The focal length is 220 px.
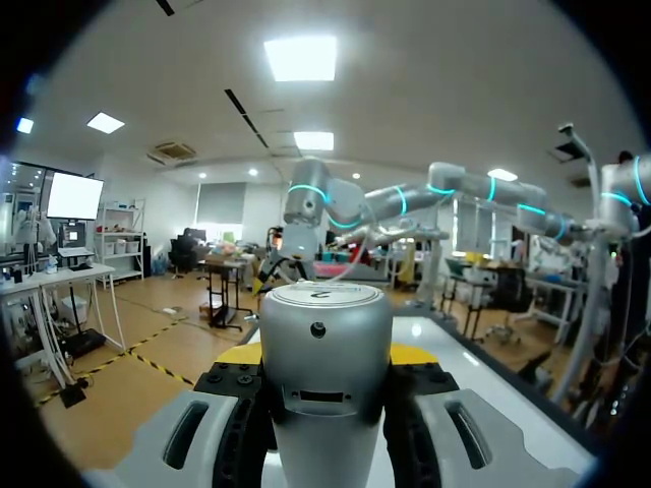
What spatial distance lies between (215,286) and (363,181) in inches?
151.74

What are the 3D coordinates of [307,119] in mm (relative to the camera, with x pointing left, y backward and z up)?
(307, -2498, 1779)

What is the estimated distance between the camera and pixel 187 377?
3.710 feet

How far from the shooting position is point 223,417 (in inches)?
1.73

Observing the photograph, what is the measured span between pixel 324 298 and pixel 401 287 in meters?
4.838

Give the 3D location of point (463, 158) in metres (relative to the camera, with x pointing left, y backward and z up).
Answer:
(-2.307, -2.977, 1.630)

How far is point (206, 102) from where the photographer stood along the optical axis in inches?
70.47

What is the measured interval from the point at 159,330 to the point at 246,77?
2768mm

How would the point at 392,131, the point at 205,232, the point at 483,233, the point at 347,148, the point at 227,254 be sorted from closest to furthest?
1. the point at 227,254
2. the point at 392,131
3. the point at 347,148
4. the point at 483,233
5. the point at 205,232

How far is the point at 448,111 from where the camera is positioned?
1851 mm

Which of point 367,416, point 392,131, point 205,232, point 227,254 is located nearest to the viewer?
point 367,416

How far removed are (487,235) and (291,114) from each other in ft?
16.034

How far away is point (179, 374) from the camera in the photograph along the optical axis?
1.128 meters

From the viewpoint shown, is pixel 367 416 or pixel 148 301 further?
pixel 148 301

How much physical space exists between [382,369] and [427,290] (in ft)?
8.163

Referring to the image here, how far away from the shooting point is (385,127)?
257.1cm

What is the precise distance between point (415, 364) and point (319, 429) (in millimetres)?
48

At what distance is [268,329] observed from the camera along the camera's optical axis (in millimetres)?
73

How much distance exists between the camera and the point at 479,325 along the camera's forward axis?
94.99 inches

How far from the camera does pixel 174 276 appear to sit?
403.9 cm

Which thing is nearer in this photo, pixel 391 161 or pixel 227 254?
pixel 227 254

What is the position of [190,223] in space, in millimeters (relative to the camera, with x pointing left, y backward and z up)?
(3770, -4906, 770)
